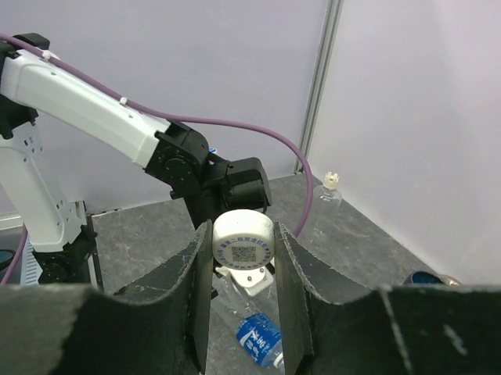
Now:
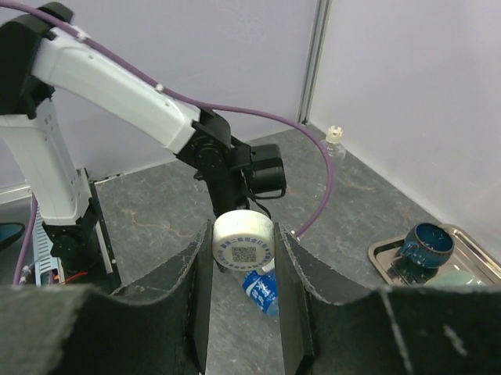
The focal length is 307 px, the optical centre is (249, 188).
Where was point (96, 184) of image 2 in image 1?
[93, 217]
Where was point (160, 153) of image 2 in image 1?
[159, 190]
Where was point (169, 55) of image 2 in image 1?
[177, 100]
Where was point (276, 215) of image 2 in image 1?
hidden
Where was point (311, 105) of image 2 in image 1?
[309, 155]
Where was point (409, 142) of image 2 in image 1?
[403, 192]
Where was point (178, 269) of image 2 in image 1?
on the gripper
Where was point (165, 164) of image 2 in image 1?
[164, 202]
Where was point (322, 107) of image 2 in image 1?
[319, 156]
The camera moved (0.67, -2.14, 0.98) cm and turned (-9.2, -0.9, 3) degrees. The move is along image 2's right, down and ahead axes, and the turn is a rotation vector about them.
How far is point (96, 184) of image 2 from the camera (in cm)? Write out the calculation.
Same point in image 1: (93, 217)
Lens distortion: small
Corrected for the turn = (93, 217) rotated by (9.2, 0.9, -3) degrees = (100, 175)
Disparity in y = 175 - 184 = -9 px, too small to triangulate
Depth by eye: about 77.4 cm
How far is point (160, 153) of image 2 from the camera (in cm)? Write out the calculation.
Same point in image 1: (159, 190)
Lens distortion: small
Corrected for the turn = (159, 190) rotated by (9.2, 0.9, -3) degrees = (162, 145)
Disparity in y = 145 - 153 = -8 px, too small to triangulate
Depth by eye: about 91.4 cm
